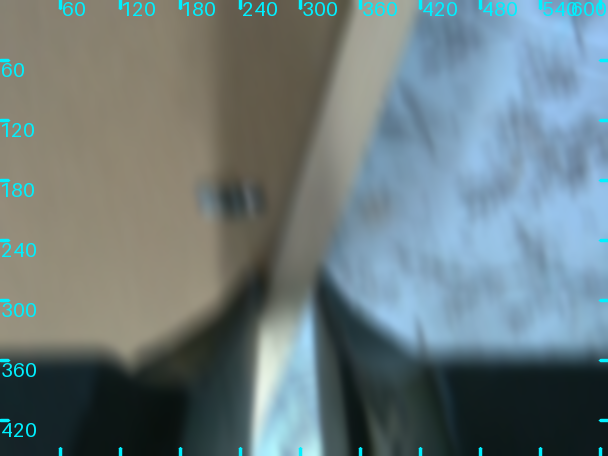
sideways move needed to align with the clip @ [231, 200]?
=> Looks like 1.8 cm left.
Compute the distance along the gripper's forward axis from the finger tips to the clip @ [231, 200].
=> 1.5 cm ahead.
